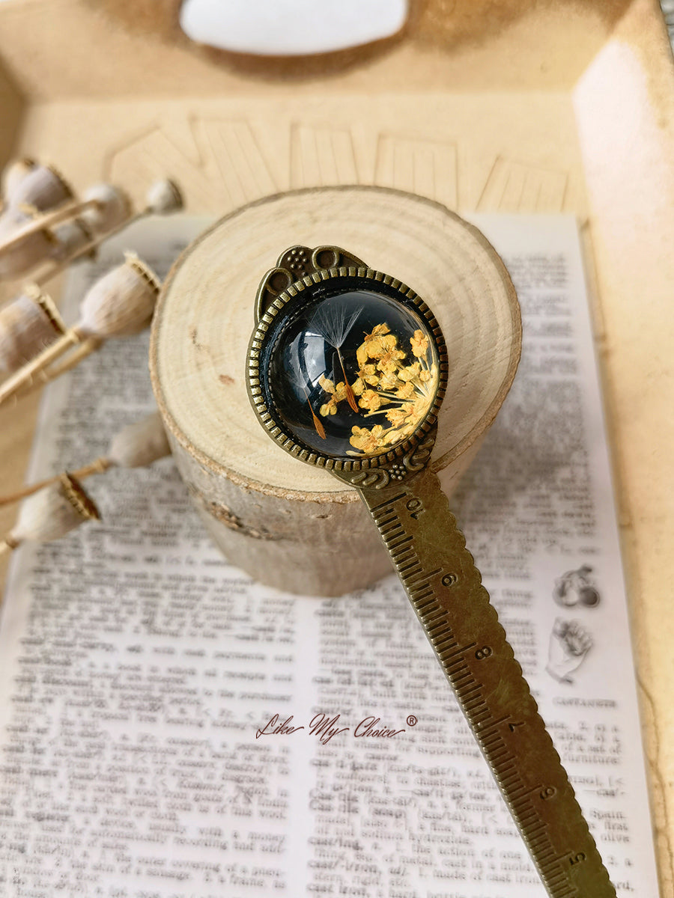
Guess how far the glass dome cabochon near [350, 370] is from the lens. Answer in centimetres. 11 centimetres.
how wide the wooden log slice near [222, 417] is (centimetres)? 5 centimetres.
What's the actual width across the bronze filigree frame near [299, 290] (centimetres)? 2 centimetres.
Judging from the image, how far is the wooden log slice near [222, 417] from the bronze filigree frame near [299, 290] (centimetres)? 2 centimetres.
